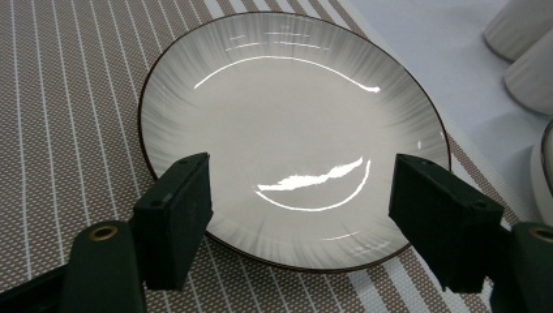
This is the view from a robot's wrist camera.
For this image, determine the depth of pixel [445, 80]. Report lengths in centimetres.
25.8 centimetres

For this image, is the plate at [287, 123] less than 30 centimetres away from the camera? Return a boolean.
true

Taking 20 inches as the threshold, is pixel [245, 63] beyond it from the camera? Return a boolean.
false

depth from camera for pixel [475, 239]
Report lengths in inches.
2.6 inches

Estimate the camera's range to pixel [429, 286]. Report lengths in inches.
6.2 inches

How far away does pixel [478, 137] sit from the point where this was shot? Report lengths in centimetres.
22.7 centimetres

